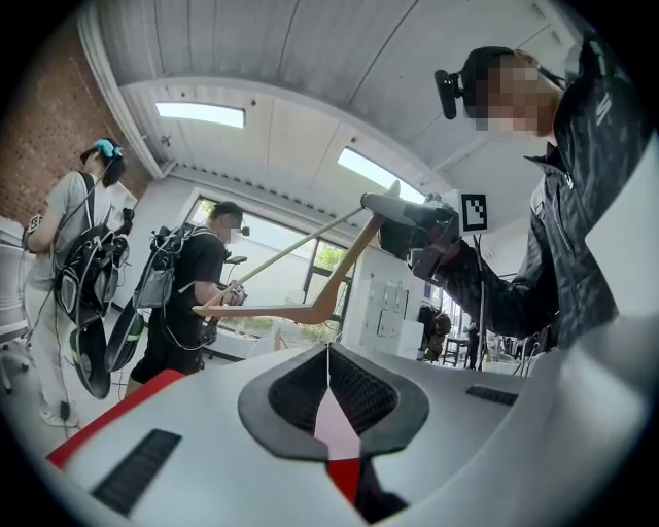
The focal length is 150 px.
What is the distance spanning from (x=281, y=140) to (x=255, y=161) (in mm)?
645

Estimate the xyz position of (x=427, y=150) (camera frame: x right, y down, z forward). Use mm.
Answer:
(1078, -1277, 1343)

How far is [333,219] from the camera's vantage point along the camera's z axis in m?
3.064

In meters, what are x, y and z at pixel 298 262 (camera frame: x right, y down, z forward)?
(-0.655, -0.047, 3.090)

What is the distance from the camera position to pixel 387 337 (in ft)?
8.712

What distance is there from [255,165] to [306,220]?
1.324 m

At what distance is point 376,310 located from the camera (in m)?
2.661

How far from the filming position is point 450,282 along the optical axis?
0.231 m

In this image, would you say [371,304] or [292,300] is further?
[371,304]

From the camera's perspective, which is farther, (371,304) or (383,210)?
(371,304)

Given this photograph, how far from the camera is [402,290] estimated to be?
116.71 inches

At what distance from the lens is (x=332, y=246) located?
3.410m

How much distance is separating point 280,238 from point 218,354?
2380 mm

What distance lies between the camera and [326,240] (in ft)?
11.113

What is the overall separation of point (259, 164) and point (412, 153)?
2117mm

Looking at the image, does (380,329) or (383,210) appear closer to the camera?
(383,210)

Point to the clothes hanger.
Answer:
[310,307]

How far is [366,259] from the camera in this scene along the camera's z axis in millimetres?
3378
